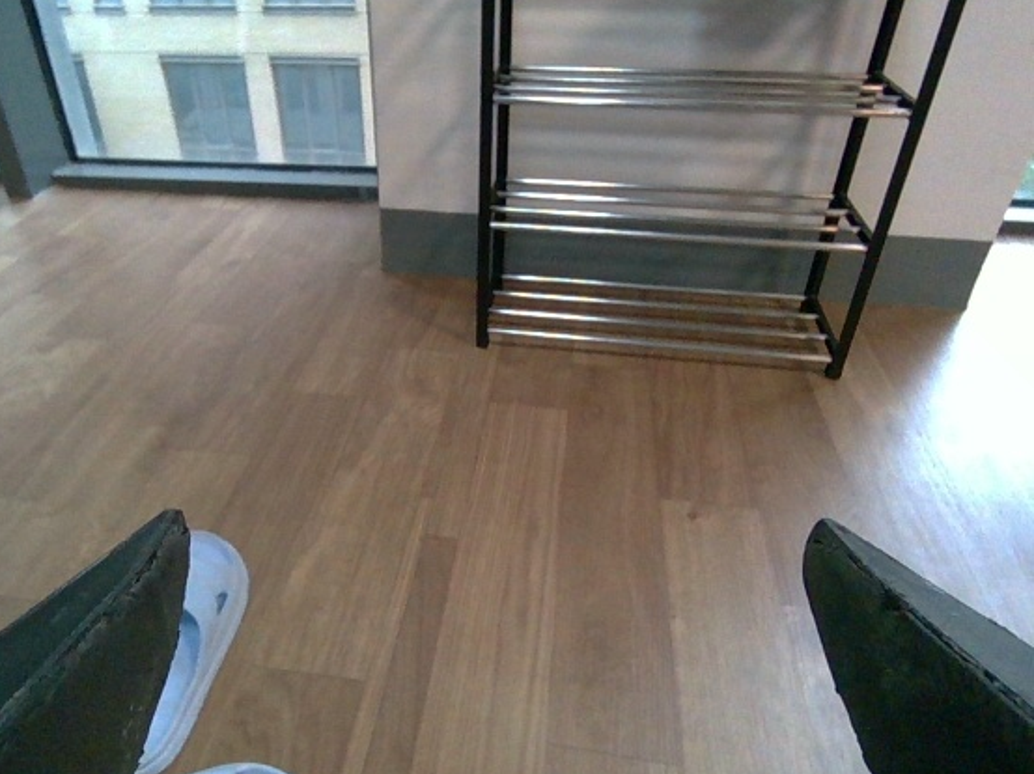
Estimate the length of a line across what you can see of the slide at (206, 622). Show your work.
Real span ~ 21.0 cm
Endpoints: (175, 759), (225, 540)
Apparent span = sqrt((225 - 175)**2 + (759 - 540)**2) = 225 px
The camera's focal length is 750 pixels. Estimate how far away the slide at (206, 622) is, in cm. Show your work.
Depth = focal length * real span / apparent span = 750 * 21.0 / 225 = 70.0 cm
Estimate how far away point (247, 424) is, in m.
0.955
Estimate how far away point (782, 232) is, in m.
1.140
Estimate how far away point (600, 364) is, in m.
1.074
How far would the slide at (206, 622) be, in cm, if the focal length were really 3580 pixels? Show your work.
Depth = focal length * real span / apparent span = 3580 * 21.0 / 225 = 334.1 cm
